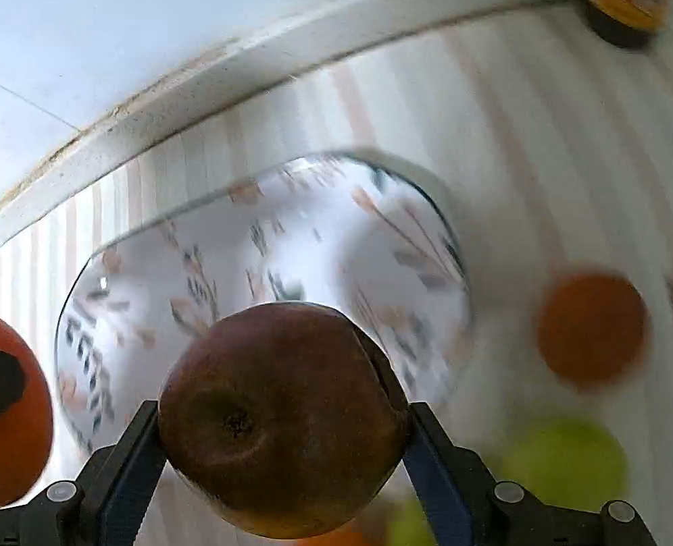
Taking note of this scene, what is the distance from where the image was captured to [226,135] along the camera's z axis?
0.857ft

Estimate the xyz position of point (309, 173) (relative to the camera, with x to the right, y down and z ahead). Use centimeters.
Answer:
(-1.3, -5.1, 21.0)

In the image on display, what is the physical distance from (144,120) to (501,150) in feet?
0.77

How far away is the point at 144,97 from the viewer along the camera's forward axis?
246 millimetres

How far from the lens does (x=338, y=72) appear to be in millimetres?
246

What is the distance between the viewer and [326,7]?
0.712ft

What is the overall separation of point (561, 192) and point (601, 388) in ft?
0.33

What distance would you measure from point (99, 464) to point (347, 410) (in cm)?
5.4

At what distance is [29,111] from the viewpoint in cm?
22.1

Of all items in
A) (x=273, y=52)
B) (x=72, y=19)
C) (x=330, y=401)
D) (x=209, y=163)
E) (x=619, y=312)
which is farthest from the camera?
(x=209, y=163)

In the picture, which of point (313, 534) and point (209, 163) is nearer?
point (313, 534)

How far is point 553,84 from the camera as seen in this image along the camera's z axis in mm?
205

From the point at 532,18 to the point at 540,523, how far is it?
27.9 centimetres

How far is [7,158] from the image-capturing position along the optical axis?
0.25 m

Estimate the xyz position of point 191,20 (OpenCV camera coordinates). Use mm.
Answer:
(-82, -156, 210)

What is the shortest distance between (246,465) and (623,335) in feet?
0.45

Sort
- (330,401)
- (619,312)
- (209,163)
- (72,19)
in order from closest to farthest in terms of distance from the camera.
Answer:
(330,401) → (619,312) → (72,19) → (209,163)

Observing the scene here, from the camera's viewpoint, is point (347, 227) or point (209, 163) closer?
point (347, 227)

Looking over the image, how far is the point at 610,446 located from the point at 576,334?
0.05m

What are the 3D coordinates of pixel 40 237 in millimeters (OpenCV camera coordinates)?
(-261, -37, 306)

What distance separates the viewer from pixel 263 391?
0.08 metres

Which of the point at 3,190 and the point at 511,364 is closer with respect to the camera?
the point at 511,364

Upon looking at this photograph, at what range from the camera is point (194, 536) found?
0.680 feet
